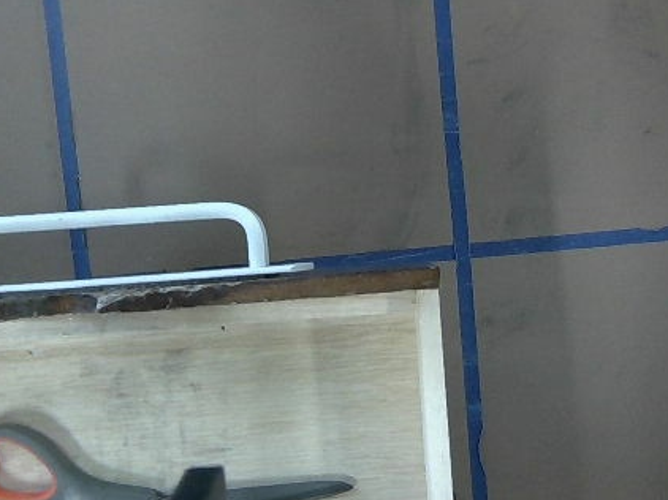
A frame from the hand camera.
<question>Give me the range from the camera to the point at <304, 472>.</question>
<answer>37.1cm</answer>
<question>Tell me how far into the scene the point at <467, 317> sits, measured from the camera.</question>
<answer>47.6cm</answer>
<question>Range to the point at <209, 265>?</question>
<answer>48.3cm</answer>
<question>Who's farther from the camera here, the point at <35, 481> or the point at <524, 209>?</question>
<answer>The point at <524, 209></answer>
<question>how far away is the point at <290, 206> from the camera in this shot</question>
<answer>47.3cm</answer>
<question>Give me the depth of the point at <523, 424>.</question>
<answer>48.3cm</answer>
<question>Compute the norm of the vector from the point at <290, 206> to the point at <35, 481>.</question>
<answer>20.7cm</answer>
